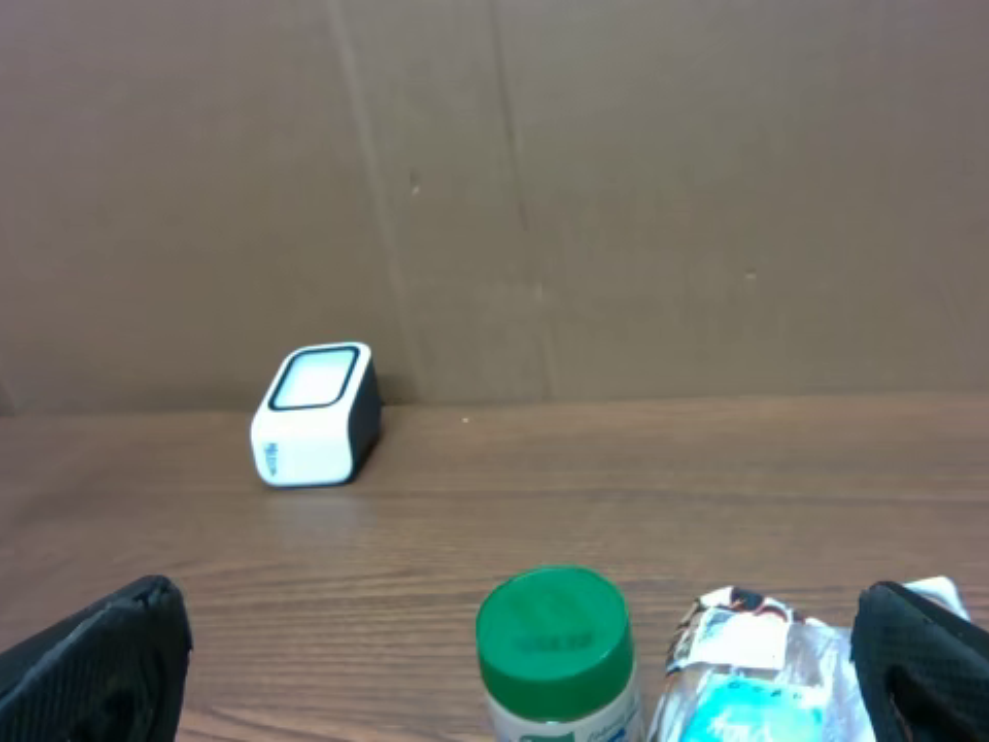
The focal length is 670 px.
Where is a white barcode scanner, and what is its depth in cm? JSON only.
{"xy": [316, 429], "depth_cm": 56.5}
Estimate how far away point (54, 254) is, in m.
0.774
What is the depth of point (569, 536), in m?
0.465
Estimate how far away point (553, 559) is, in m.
0.444
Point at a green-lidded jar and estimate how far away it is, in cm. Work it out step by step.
Location: (557, 662)
Opposite edges: (479, 654), (633, 654)
Apparent size = 633 - 479 = 154 px
Actual size ≈ 6.2 cm
Distance from the camera = focal length · actual size / apparent size = 670 · 6.2 / 154 = 27.0 cm
